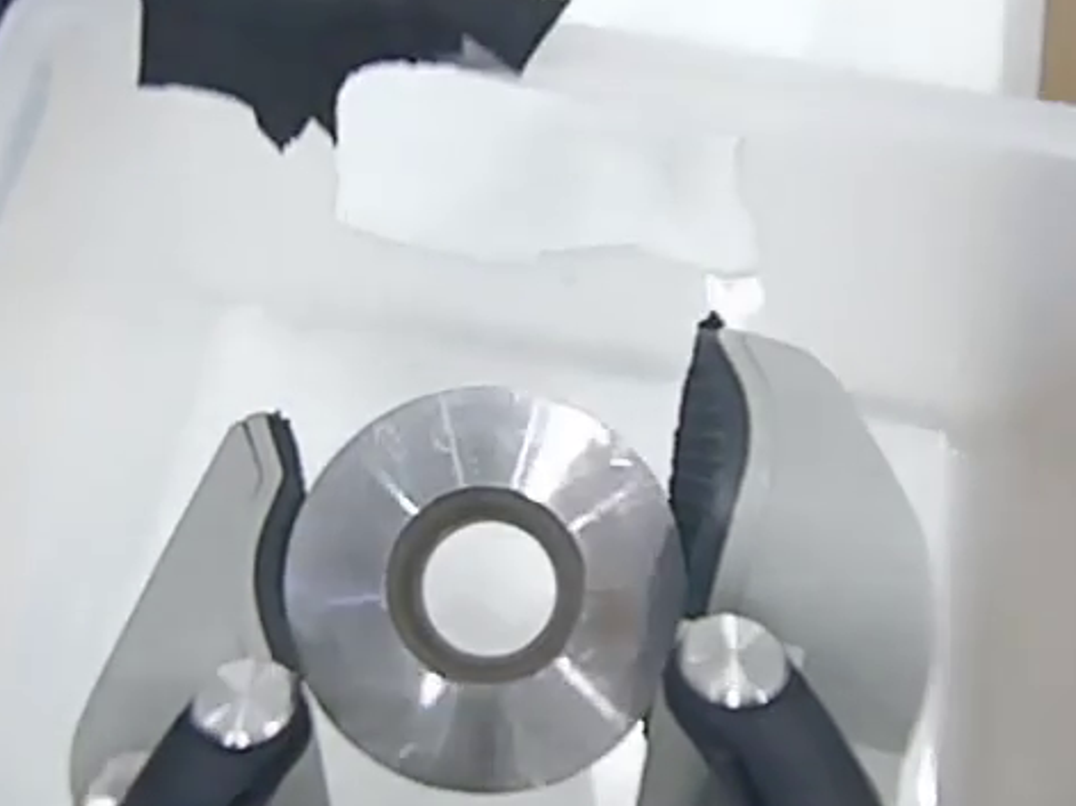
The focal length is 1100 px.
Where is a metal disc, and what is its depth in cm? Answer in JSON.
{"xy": [467, 720], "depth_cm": 10.7}
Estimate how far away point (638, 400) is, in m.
0.248
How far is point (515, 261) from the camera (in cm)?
22.1
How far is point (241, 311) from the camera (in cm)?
25.5
